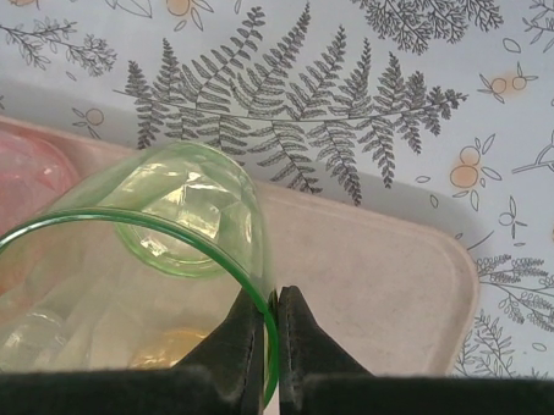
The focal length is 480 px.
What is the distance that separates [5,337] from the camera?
0.452 ft

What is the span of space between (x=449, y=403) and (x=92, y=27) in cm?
23.9

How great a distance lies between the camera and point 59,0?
226 millimetres

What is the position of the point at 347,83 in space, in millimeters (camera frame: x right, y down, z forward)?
(33, -57, 225)

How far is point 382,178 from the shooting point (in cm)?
23.3

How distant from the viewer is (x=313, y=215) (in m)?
0.23

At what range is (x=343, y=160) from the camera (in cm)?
23.2

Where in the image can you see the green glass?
(120, 295)

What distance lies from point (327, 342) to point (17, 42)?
218mm

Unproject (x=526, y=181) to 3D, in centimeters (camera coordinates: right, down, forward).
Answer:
(11.9, -1.2, 22.8)

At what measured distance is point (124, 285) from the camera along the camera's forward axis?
0.583 feet

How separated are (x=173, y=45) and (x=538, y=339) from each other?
0.770ft

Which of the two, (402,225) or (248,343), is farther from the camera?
(402,225)

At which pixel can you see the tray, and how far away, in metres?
(376, 271), 0.239 metres

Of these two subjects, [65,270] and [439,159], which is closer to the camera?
[65,270]

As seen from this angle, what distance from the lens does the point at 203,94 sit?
9.07 inches

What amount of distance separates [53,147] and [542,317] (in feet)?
0.85

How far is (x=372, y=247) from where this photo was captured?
23.7 centimetres
